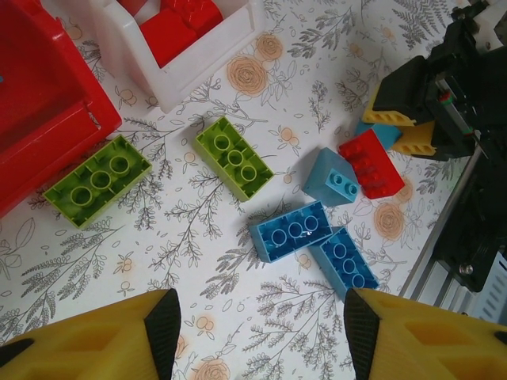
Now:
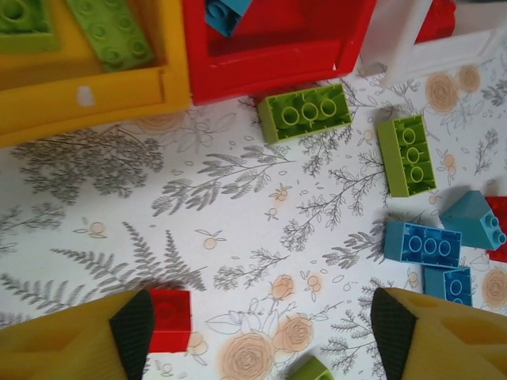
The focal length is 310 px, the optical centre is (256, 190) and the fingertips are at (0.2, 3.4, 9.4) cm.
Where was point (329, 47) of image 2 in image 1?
[72, 115]
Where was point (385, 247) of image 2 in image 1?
[258, 251]
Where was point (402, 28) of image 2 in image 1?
[137, 64]
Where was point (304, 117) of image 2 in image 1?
[97, 188]
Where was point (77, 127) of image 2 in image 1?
out of view
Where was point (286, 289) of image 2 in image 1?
[178, 346]
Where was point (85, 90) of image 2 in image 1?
out of view
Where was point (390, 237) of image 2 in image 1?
[256, 241]
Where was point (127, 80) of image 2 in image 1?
out of view
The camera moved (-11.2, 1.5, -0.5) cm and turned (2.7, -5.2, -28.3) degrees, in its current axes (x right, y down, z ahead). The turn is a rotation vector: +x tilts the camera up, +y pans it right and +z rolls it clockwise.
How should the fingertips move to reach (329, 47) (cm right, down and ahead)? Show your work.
Match in image 1: (72, 115)
Lens distortion: small
Corrected for the turn = (72, 115) rotated by (-2.7, 5.2, 28.3) degrees = (159, 65)
Disparity in x = 159 - 329 = -170 px
Pixels from centre = 159 - 256 = -97 px
Depth = (focal length * move right - pixels from centre * move ahead) / disparity = (310 * (-11.2) - (-97) * (-0.5)) / (-170) = (-3472 - 48.5) / (-170) = -3520.5 / (-170) = 20.7 cm
Right of the camera ~ 4.9 cm
Down from the camera ~ -9.7 cm
Offset = (right, down, depth) - fingertips = (4.9, -9.7, 20.7) - (0.2, 3.4, 9.4) = (4.7, -13.1, 11.3) cm
Between the fingers? no
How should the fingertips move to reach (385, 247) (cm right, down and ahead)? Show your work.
Match in image 1: (258, 251)
Lens distortion: small
Corrected for the turn = (258, 251) rotated by (-2.7, 5.2, 28.3) degrees = (252, 266)
Disparity in x = 252 - 385 = -133 px
Pixels from centre = 252 - 256 = -4 px
Depth = (focal length * move right - pixels from centre * move ahead) / disparity = (310 * (-11.2) - (-4) * (-0.5)) / (-133) = (-3472 - 2) / (-133) = -3474 / (-133) = 26.1 cm
Right of the camera = (x - centre x) * depth / focal length = (385 - 256) * 26.1 / 310 = 10.9 cm
Down from the camera = (y - centre y) * depth / focal length = (247 - 190) * 26.1 / 310 = 4.8 cm
Offset = (right, down, depth) - fingertips = (10.9, 4.8, 26.1) - (0.2, 3.4, 9.4) = (10.7, 1.4, 16.7) cm
Between the fingers? no
